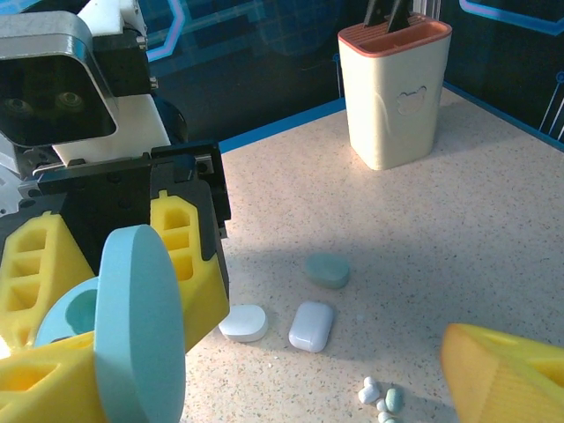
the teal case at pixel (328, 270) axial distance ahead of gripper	0.299 metres
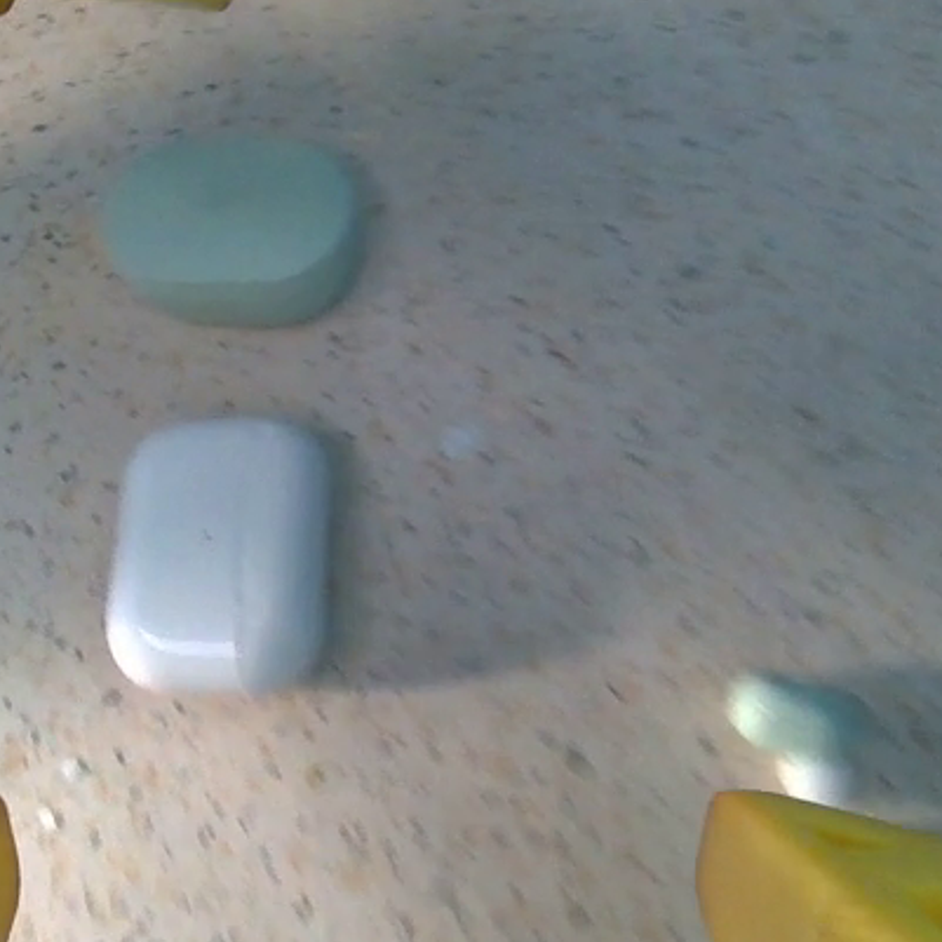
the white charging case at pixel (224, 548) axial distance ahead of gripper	0.093 metres
